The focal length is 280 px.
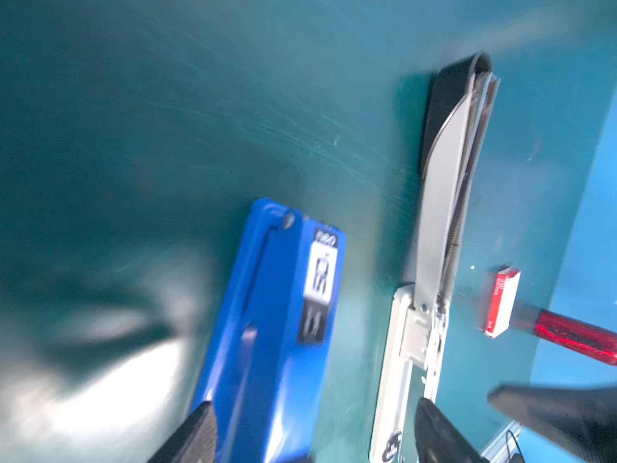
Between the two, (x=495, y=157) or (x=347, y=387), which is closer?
(x=347, y=387)

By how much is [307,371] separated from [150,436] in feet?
0.25

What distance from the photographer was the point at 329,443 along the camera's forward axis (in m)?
0.19

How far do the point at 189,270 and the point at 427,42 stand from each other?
180 mm

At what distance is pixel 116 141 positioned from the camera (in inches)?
3.69

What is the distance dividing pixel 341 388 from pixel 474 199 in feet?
0.62

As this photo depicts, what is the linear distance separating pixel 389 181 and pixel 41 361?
0.18 meters

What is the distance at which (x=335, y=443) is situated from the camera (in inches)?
7.54

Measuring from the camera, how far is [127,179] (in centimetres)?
9.7

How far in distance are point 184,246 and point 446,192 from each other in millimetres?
144

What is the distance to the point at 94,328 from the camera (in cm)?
9.7

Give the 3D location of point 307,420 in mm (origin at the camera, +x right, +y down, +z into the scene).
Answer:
(-1, 67, 100)

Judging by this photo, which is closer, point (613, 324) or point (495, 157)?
point (495, 157)

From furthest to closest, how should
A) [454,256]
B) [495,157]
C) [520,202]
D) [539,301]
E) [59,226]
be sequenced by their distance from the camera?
[539,301] → [520,202] → [495,157] → [454,256] → [59,226]

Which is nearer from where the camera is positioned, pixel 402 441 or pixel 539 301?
pixel 402 441

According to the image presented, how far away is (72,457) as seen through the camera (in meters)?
0.10

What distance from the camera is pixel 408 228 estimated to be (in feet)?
0.65

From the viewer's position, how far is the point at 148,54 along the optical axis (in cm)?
9.5

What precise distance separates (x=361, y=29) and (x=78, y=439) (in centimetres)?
20.3

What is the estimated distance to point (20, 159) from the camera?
0.08 meters

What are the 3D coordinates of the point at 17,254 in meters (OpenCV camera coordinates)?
(-0.086, 0.006, 0.084)

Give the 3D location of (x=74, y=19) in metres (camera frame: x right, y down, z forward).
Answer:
(-0.066, -0.056, 0.085)

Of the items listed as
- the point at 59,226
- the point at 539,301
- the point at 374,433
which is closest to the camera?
the point at 59,226
